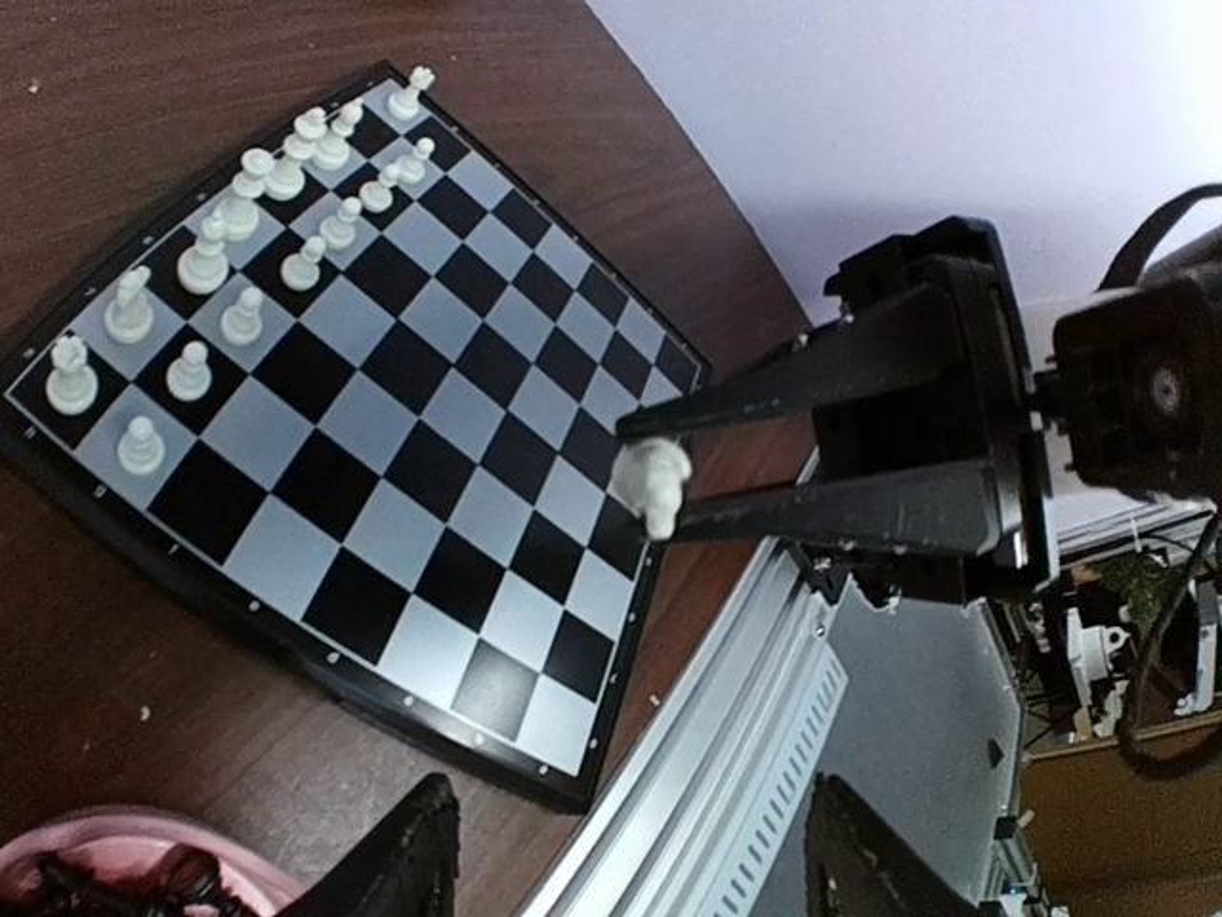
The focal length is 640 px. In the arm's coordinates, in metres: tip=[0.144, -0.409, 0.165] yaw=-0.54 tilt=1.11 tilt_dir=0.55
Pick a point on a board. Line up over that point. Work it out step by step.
Board: at (379, 497)
Going straight down, the gripper lands at: (333, 779)
Offset right in the picture: about -0.005 m, ignoring height (the point only appears right of the landing spot because of the viewpoint)
Offset up in the picture: about 0.102 m
Picture right, in the arm's axes = (cos(yaw), sin(yaw)) = (cos(-0.54), sin(-0.54)) = (0.858, -0.514)
Picture up, in the arm's axes = (-sin(yaw), cos(yaw)) = (0.514, 0.858)
Move = offset right * picture right + offset up * picture up = -0.005 * (0.858, -0.514) + 0.102 * (0.514, 0.858) = (0.048, 0.090) m
Target = tip + move = (0.144, -0.409) + (0.048, 0.090) = (0.192, -0.319) m
Length of the move = sqrt(0.048^2 + 0.090^2) = 0.102 m
Lined up already (within 0.02 m)? 0.102 >= 0.02, so no
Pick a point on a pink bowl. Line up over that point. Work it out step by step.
Pink bowl: at (138, 830)
Going straight down, the gripper lands at: (333, 779)
Offset right in the picture: about -0.069 m
Offset up in the picture: about -0.024 m
Picture right, in the arm's axes = (cos(yaw), sin(yaw)) = (cos(-0.54), sin(-0.54)) = (0.858, -0.514)
Picture up, in the arm's axes = (-sin(yaw), cos(yaw)) = (0.514, 0.858)
Move = offset right * picture right + offset up * picture up = -0.069 * (0.858, -0.514) + (-0.024) * (0.514, 0.858) = (-0.072, 0.015) m
Target = tip + move = (0.144, -0.409) + (-0.072, 0.015) = (0.072, -0.394) m
Length of the move = sqrt((-0.072)^2 + 0.015^2) = 0.074 m
Lined up already (within 0.02 m)? 0.074 >= 0.02, so no
